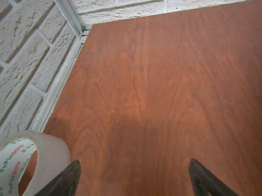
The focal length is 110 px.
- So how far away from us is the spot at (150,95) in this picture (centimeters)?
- 19 centimeters
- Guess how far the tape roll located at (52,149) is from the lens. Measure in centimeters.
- 15 centimeters
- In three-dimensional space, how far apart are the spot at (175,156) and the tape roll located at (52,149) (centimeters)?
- 17 centimeters
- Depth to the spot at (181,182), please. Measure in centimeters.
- 13 centimeters
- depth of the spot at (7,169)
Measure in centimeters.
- 17 centimeters
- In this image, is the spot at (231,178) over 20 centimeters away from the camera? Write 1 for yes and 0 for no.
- 0
